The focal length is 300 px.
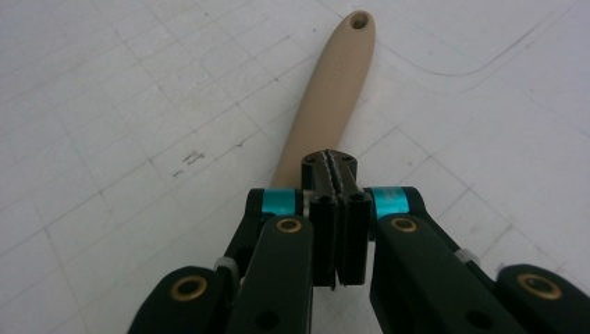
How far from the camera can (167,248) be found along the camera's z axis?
0.114 meters

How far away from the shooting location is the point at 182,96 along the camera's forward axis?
0.481 feet

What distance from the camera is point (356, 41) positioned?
0.424ft

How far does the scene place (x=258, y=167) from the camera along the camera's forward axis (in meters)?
0.127

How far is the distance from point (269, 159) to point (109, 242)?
0.070 m

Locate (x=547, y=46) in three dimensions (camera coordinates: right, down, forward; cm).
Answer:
(12.7, -6.0, 15.1)

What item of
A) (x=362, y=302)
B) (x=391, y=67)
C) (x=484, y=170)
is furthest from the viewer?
(x=391, y=67)

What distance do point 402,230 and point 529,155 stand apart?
95 mm

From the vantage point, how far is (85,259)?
113 millimetres

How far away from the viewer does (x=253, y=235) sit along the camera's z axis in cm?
7.6

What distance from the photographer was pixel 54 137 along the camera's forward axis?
5.47 inches

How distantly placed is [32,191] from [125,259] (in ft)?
0.182

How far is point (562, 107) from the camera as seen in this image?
134 mm

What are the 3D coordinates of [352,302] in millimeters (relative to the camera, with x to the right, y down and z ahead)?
(20, 46, 102)

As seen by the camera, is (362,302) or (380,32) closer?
(362,302)

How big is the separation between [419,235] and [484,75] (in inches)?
4.63

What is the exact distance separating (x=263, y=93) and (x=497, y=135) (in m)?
0.106

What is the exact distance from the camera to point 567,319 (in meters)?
0.047

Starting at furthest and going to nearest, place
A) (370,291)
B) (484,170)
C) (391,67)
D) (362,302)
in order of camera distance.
1. (391,67)
2. (484,170)
3. (362,302)
4. (370,291)

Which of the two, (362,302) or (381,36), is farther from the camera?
(381,36)

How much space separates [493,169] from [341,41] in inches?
3.24

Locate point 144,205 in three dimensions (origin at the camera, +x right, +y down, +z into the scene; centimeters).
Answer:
(-6.1, 1.6, 12.2)
